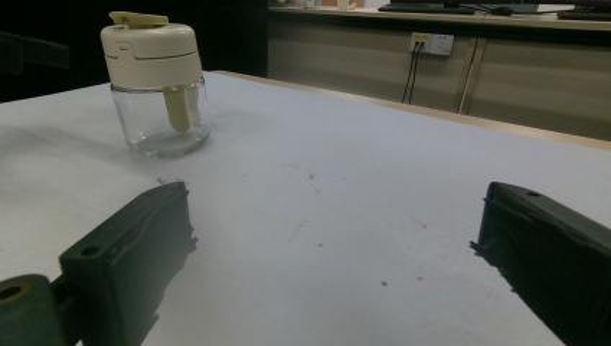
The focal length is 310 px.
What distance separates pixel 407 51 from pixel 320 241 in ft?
4.621

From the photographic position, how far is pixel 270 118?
0.400 m

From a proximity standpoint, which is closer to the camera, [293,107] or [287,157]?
[287,157]

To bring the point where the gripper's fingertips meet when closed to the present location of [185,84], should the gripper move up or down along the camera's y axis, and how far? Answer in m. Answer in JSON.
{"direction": "up", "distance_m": 0.089}

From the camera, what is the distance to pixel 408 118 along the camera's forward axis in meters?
0.410

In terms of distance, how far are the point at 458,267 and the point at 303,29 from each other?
1621 mm

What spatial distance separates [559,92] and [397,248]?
4.593 feet

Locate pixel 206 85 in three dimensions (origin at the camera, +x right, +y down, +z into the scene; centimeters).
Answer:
(-16.6, -15.0, 53.3)

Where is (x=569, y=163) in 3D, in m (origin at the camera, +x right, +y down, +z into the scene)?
(0.267, -0.010, 0.312)

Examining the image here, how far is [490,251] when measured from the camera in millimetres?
81

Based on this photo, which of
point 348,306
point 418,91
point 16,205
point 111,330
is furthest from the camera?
point 418,91

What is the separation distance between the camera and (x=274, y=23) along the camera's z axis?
1667 millimetres

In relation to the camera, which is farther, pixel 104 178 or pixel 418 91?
pixel 418 91

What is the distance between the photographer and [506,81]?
50.26 inches

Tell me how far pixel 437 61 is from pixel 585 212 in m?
1.300

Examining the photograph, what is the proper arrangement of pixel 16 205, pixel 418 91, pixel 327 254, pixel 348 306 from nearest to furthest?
pixel 348 306 → pixel 327 254 → pixel 16 205 → pixel 418 91

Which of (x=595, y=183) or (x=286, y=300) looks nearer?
(x=286, y=300)

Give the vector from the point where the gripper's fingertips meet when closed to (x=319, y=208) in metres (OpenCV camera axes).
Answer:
(0.002, 0.018, 0.127)

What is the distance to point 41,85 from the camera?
720 mm

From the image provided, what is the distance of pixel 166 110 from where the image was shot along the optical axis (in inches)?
11.12

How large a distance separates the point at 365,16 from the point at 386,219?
1422 millimetres

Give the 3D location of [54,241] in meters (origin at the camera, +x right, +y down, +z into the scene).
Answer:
(-0.164, 0.044, 0.203)

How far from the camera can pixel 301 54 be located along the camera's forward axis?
1.667 meters

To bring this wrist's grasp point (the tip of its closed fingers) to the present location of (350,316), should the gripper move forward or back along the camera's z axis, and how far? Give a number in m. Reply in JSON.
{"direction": "forward", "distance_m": 0.048}

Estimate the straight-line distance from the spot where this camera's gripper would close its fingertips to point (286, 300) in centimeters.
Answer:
8.4

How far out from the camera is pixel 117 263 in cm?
6.0

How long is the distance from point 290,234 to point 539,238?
161 mm
